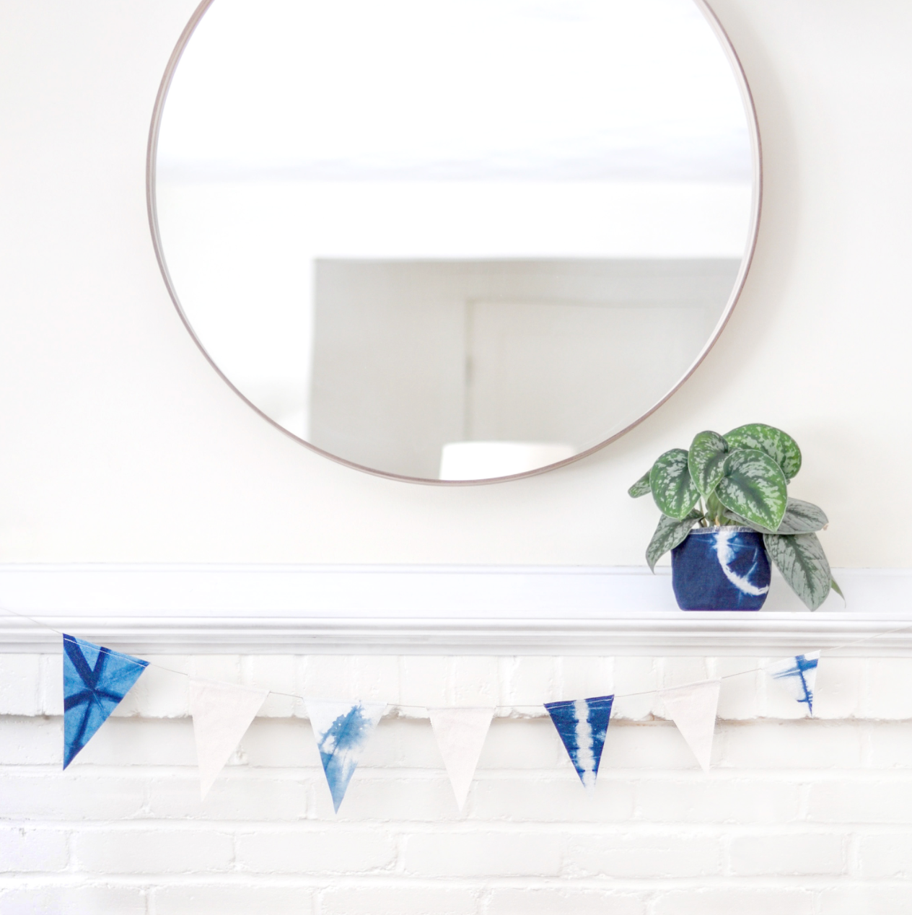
Operator: What depth does the camera see the plant pot at (721, 569) at? [cm] No need to be exact. Spell it out.
Robot: One hundred thirty-nine centimetres.
Operator: Where along the depth axis is the painted brick at (716, 799), counting from the camera? [cm] No need to be exact. Spell it out.
Robot: One hundred fifty centimetres.
Operator: is the white fabric pennant at (221, 723) closer than 250 centimetres to the camera
Write 1 for yes and 0 for no.
Robot: 1
